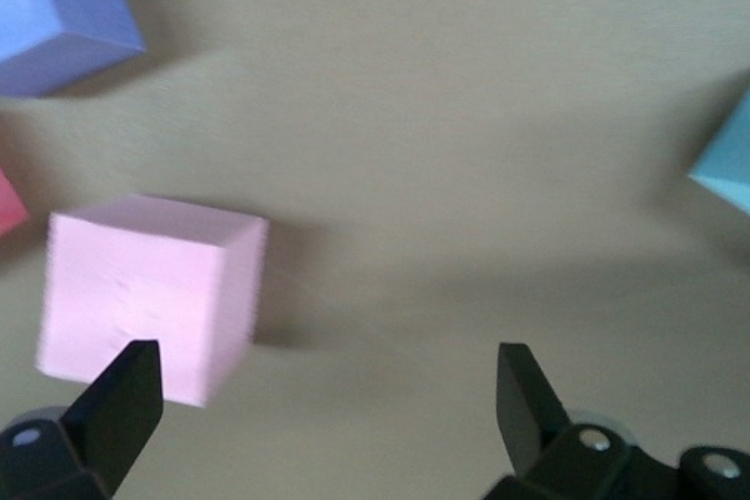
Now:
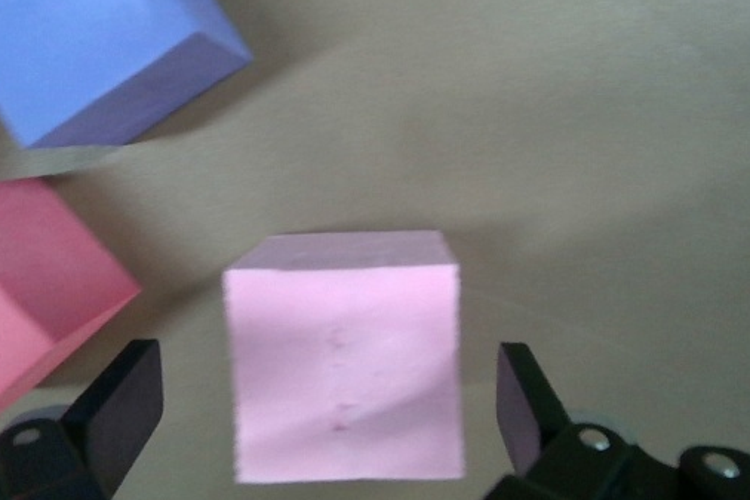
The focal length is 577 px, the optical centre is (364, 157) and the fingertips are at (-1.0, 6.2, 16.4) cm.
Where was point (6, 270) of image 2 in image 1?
out of view
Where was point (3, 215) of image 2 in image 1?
out of view
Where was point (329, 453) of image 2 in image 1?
[102, 363]
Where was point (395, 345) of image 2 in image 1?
[166, 296]
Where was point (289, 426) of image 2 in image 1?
[78, 338]
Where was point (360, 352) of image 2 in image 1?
[140, 295]
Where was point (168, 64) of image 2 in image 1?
[42, 50]
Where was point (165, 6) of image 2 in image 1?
[41, 8]
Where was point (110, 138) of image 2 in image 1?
[17, 93]
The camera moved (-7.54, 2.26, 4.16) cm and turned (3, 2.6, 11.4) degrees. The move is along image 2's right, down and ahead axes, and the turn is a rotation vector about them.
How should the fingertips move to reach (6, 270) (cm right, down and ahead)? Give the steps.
Same point in image 1: out of view, so can't triangulate
Depth: about 16.8 cm
Right of the camera: about -10.6 cm
Down from the camera: about 3.3 cm
Offset = (right, down, depth) - fingertips = (-10.6, 3.3, 16.8) - (-1.0, 6.2, 16.4) = (-9.6, -2.9, 0.4) cm
Between the fingers? no
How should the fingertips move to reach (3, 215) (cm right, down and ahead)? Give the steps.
Same point in image 1: out of view, so can't triangulate
Depth: about 18.5 cm
Right of the camera = (x - centre x) * depth / focal length = (3 - 364) * 18.5 / 577 = -11.6 cm
Down from the camera = (y - centre y) * depth / focal length = (215 - 157) * 18.5 / 577 = 1.9 cm
Offset = (right, down, depth) - fingertips = (-11.6, 1.9, 18.5) - (-1.0, 6.2, 16.4) = (-10.6, -4.3, 2.1) cm
Between the fingers? no
